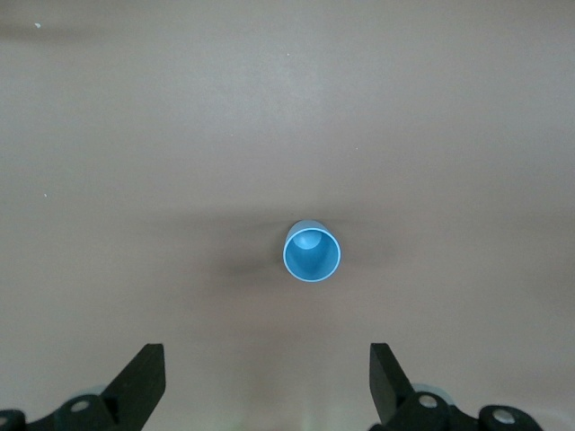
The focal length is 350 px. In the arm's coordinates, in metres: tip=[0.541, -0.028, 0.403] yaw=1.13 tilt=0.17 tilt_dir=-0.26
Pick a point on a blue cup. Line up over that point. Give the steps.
Blue cup: at (312, 253)
Where the gripper would land: (275, 194)
Error right in the picture: about 0.057 m
Error up in the picture: about -0.096 m
Picture right, in the arm's axes = (cos(yaw), sin(yaw)) = (cos(1.13), sin(1.13)) = (0.427, 0.904)
Picture up, in the arm's axes = (-sin(yaw), cos(yaw)) = (-0.904, 0.427)
Move = error right * picture right + error up * picture up = 0.057 * (0.427, 0.904) + (-0.096) * (-0.904, 0.427) = (0.111, 0.011) m
Goal = tip + move = (0.541, -0.028) + (0.111, 0.011) = (0.652, -0.017) m
Distance to move = sqrt(0.111^2 + 0.011^2) = 0.112 m
Lined up before the move (within 0.02 m)? 0.112 >= 0.02, so no
